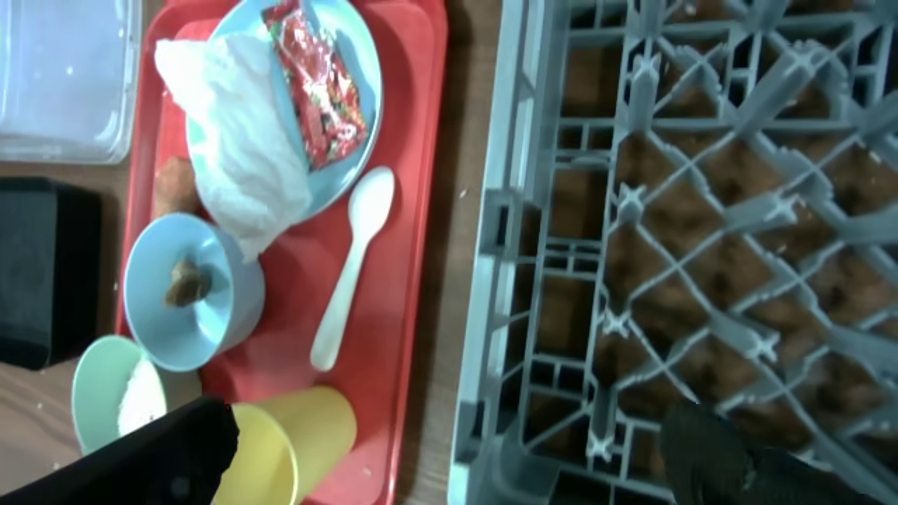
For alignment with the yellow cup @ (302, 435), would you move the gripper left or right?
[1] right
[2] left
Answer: 2
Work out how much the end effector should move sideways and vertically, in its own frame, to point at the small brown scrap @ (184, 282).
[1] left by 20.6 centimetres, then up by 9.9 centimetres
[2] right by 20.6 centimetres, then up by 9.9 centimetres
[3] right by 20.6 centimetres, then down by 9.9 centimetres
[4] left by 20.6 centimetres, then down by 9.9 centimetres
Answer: 4
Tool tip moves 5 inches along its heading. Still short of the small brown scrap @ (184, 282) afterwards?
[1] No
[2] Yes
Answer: 2
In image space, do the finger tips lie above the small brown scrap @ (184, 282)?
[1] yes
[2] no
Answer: 2
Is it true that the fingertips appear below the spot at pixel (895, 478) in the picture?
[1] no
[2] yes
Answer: 1
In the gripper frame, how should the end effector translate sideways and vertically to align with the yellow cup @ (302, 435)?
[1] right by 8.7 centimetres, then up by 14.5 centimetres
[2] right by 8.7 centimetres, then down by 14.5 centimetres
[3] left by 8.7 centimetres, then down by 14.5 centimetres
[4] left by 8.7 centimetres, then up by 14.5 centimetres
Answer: 3
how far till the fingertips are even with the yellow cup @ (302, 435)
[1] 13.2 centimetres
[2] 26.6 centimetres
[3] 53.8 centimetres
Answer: 1
